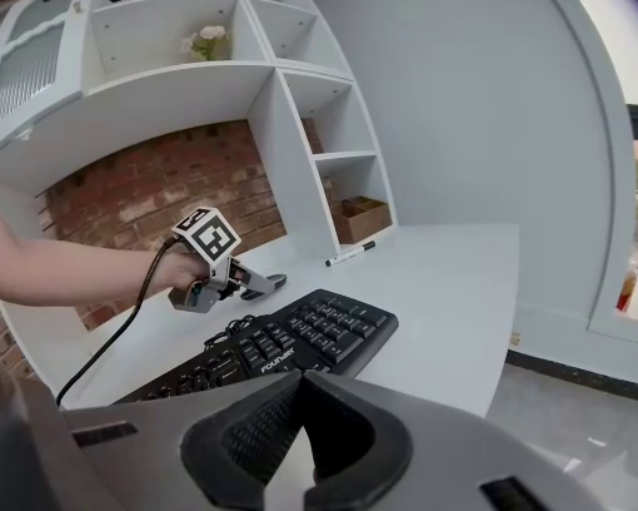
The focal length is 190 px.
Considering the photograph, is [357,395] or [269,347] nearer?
[357,395]

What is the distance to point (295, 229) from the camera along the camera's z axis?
581mm

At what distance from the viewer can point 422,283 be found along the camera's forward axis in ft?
0.856

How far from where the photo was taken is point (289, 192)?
0.529 metres

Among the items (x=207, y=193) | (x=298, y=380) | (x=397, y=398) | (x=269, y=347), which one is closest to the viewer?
(x=397, y=398)

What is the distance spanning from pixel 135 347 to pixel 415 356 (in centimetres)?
53.3

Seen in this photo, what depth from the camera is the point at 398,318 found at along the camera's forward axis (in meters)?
0.204

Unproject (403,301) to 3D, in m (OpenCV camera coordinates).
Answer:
(0.112, 0.058, 0.235)

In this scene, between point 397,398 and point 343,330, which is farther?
point 343,330

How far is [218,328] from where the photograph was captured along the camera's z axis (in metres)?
0.295

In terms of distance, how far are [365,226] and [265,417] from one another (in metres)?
0.531

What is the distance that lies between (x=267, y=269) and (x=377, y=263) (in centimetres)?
35.2

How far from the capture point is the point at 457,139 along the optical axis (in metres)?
0.411

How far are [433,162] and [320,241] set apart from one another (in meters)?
0.396

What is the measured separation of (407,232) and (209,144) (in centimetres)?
69.6

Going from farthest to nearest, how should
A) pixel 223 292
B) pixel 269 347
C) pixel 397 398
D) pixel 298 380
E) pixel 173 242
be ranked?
1. pixel 223 292
2. pixel 173 242
3. pixel 269 347
4. pixel 298 380
5. pixel 397 398

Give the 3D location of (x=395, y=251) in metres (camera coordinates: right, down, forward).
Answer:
(0.175, -0.012, 0.419)

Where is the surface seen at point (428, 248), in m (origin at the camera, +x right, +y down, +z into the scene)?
(0.236, -0.019, 0.382)

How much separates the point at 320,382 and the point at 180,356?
28.7 centimetres

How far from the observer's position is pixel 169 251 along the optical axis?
24.8 cm

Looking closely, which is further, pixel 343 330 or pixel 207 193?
pixel 207 193

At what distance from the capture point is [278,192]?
0.576m

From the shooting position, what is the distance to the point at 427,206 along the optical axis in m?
0.546
